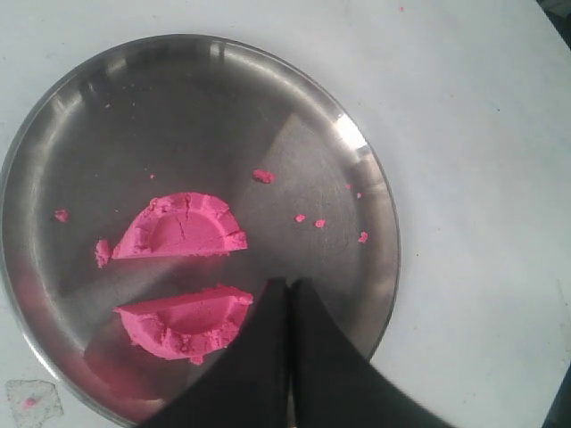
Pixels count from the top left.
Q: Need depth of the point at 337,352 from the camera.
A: 8.0 centimetres.
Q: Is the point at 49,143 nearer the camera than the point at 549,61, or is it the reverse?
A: The point at 49,143.
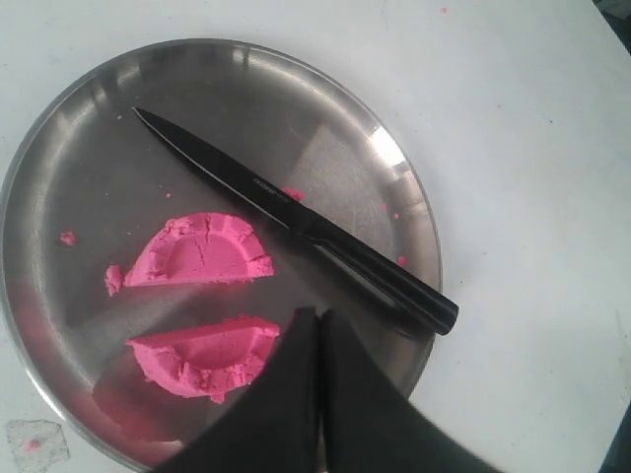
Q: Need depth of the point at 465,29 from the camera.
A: 45.8 centimetres.
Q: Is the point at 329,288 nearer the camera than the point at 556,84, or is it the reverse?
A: The point at 329,288.
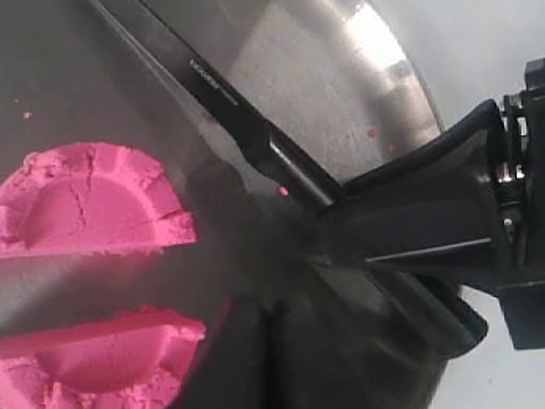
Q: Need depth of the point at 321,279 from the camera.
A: 31.6 centimetres.
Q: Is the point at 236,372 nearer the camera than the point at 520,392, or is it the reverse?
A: The point at 236,372.
